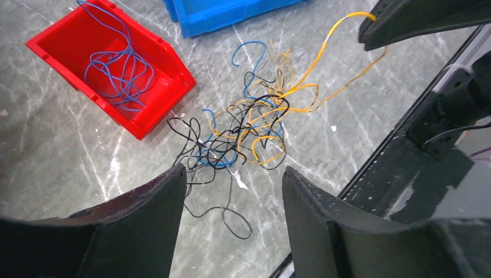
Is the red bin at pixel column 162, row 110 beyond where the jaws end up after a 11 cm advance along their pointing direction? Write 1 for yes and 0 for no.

1

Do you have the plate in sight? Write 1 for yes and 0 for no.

0

